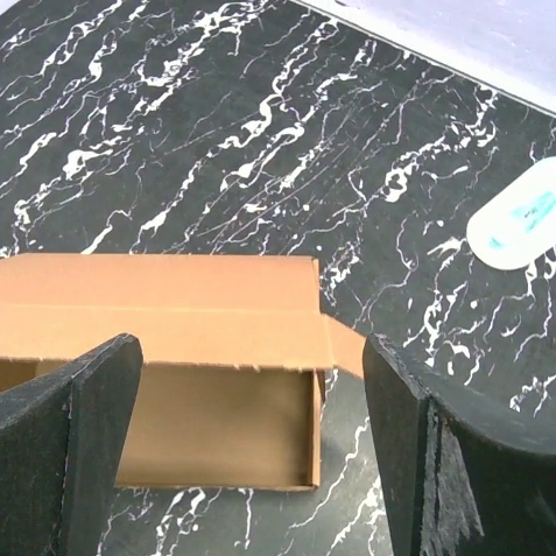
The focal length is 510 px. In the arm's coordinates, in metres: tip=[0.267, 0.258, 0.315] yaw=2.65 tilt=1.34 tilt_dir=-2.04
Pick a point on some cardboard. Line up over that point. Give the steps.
Cardboard: pixel (241, 343)
Spot straight below the gripper: (283, 467)
Gap right in the picture: about -0.008 m
Gap up in the picture: about 0.022 m
Picture right, in the arm's axes = (cos(yaw), sin(yaw)) = (cos(2.65), sin(2.65)) = (-0.882, 0.472)
Picture up, in the arm's axes = (-sin(yaw), cos(yaw)) = (-0.472, -0.882)
Move = gap right * picture right + gap up * picture up = -0.008 * (-0.882, 0.472) + 0.022 * (-0.472, -0.882) = (-0.003, -0.023) m
New position = tip + move = (0.267, 0.258) + (-0.003, -0.023) = (0.264, 0.235) m
Distance to move = sqrt((-0.003)^2 + (-0.023)^2) = 0.023 m
Lined up already (within 0.02 m)? 0.023 >= 0.02, so no
